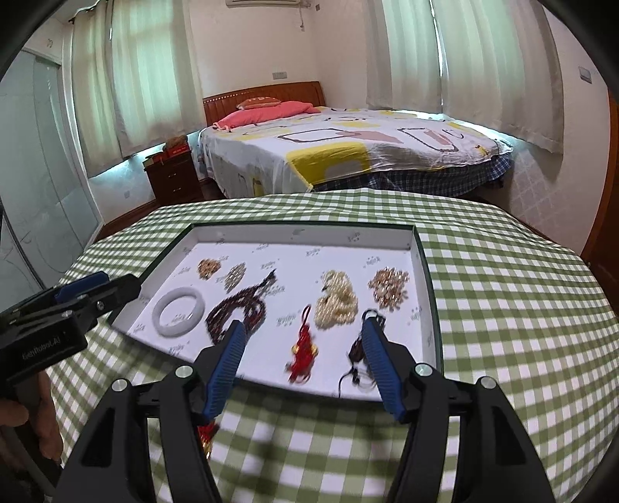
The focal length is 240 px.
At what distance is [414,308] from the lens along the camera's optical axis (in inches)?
8.38

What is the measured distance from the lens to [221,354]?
0.09 m

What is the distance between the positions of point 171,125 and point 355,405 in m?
2.53

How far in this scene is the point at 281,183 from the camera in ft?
1.71

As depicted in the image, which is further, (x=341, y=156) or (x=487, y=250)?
(x=341, y=156)

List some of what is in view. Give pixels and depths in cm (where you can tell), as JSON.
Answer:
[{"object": "white bangle", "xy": [178, 311]}, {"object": "red tassel charm", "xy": [304, 348], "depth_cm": 18.4}, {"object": "white-lined tray", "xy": [419, 252], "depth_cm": 23.5}, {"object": "pearl strand", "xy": [335, 299]}, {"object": "checked table", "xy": [503, 309], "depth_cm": 18.8}]

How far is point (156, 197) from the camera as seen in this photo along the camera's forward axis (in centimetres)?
180.5

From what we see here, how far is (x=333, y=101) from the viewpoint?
2215mm

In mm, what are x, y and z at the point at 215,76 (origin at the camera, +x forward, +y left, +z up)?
(1729, 891, 1938)

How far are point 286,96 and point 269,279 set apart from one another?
2665 millimetres

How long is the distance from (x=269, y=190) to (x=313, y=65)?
103.46 inches

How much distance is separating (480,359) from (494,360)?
1.7 cm

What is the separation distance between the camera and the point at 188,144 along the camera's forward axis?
1932 millimetres

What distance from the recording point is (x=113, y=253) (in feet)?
1.32

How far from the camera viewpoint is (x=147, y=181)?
1954 millimetres

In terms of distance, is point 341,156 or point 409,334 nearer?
point 409,334

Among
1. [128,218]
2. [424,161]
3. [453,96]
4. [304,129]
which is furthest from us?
[128,218]

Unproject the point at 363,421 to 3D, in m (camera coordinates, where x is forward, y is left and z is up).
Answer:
(0.142, -0.045, -0.114)
